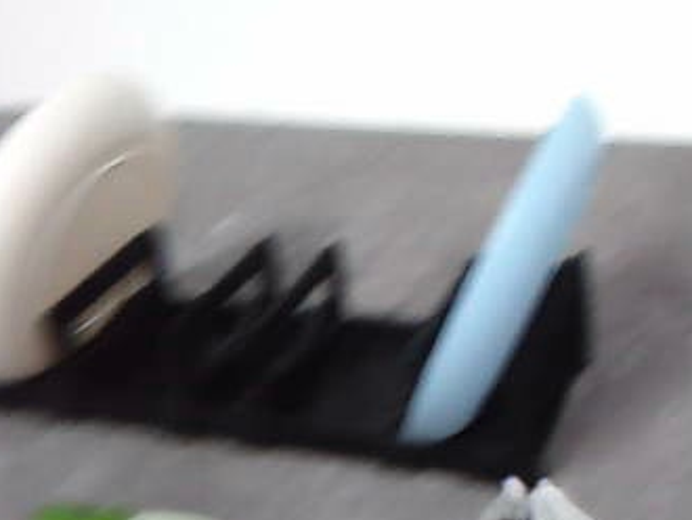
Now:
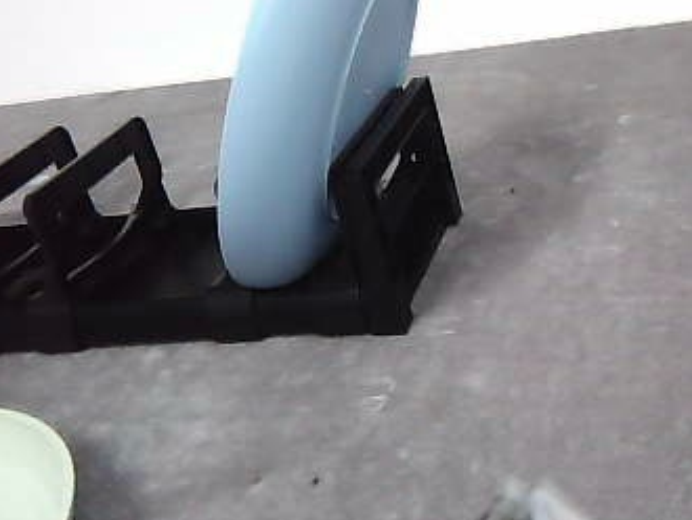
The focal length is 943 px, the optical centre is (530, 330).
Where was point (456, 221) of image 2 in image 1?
[584, 368]
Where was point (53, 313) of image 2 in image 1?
[251, 417]
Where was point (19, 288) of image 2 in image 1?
[221, 383]
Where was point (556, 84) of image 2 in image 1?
[685, 210]
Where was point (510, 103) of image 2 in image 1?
[642, 226]
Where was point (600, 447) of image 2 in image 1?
out of view
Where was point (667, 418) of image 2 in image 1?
out of view
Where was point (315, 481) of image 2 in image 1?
out of view
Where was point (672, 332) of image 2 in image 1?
out of view
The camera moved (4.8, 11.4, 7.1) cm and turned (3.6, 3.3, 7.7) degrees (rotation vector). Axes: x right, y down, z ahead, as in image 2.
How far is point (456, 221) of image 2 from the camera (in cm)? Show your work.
Same point in image 1: (584, 368)
Lens distortion: small
Corrected for the turn = (584, 368) rotated by (-3.6, -3.3, -7.7) degrees = (538, 423)
Shift in y = 423 - 221 = 202 px
Pixels from centre = 423 - 330 = 93 px
Depth = (focal length * move down - pixels from centre * move ahead) / shift = (943 * 11.4 - 93 * 7.1) / 202 = (10750.2 - 660.3) / 202 = 10089.9 / 202 = 49.9 cm
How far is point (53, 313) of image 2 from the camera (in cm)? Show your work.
Same point in image 1: (251, 417)
Lens distortion: small
Corrected for the turn = (251, 417) rotated by (-3.6, -3.3, -7.7) degrees = (207, 521)
Shift in y = 521 - 313 = 208 px
Pixels from centre = 521 - 330 = 191 px
Depth = (focal length * move down - pixels from centre * move ahead) / shift = (943 * 11.4 - 191 * 7.1) / 208 = (10750.2 - 1356.1) / 208 = 9394.1 / 208 = 45.2 cm
